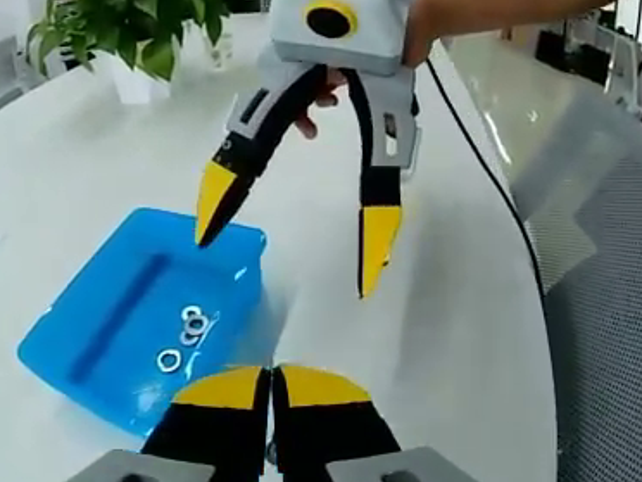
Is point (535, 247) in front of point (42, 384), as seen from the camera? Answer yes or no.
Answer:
no
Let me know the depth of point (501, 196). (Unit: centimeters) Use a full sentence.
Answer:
The camera depth at point (501, 196) is 40.0 centimetres.
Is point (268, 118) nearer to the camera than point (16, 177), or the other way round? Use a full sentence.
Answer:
Weighing point (16, 177) against point (268, 118) for camera distance, the nearer is point (268, 118).
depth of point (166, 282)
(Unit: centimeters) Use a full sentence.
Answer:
Point (166, 282) has a depth from the camera of 29.1 centimetres.
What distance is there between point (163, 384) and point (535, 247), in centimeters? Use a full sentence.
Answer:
As the crow flies, point (163, 384) to point (535, 247) is 39.6 centimetres.
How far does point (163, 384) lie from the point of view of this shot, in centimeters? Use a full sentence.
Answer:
From where the picture was taken, point (163, 384) is about 22.2 centimetres away.
